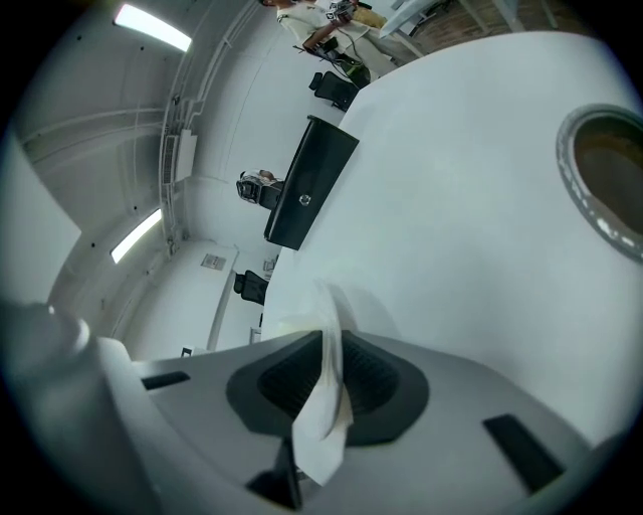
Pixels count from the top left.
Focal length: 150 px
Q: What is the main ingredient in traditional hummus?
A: Chickpeas
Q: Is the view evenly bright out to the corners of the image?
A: No, the corners are black.
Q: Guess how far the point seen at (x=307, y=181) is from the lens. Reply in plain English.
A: The image puts the point seen at (x=307, y=181) at a depth of 0.7 feet.
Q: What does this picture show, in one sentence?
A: It is a tilted wide-angle view from a gripper holding a thin white piece of material over a white table in a bright room.
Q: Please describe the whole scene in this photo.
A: A gripper holds a piece of thin white material, like tissue or cloth, over a large white table. The back of a black monitor or laptop stands at the table's edge, and there is a round opening with a grey rim on the other side. Behind it is a white room with ceiling lights, dark chairs and a person in light clothing.
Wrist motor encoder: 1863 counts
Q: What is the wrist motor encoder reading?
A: The wrist motor encoder reads 1863 counts.
